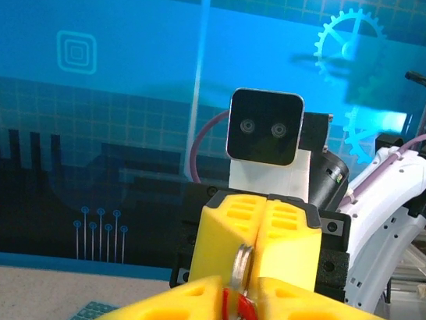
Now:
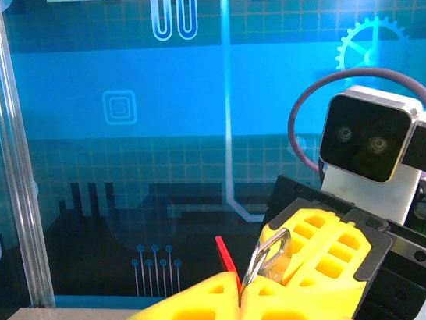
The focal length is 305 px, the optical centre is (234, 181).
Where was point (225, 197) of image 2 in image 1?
[182, 168]
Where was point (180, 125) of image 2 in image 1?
[144, 84]
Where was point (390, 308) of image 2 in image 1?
moved
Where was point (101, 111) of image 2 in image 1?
[53, 52]
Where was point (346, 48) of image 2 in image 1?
[327, 36]
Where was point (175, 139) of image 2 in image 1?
[136, 99]
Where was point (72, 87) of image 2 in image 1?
[19, 17]
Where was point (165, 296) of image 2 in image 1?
[107, 261]
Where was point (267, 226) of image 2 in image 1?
moved
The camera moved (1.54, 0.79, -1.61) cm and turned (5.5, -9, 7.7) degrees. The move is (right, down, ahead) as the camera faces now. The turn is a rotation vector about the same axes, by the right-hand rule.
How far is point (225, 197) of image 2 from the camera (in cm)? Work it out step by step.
Match in image 1: (182, 168)
Lens distortion: small
Without the rotation = (182, 168) rotated by (-5.5, 9, -7.7) degrees = (231, 201)
Parallax in x = 231 - 225 = 6 px, too small to triangulate
Depth ≈ 71.6 cm
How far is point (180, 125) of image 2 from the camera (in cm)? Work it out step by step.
Match in image 1: (144, 84)
Lens distortion: small
Without the rotation = (144, 84) rotated by (-5.5, 9, -7.7) degrees = (186, 127)
Parallax in x = 186 - 180 = 6 px, too small to triangulate
Depth ≈ 68.2 cm
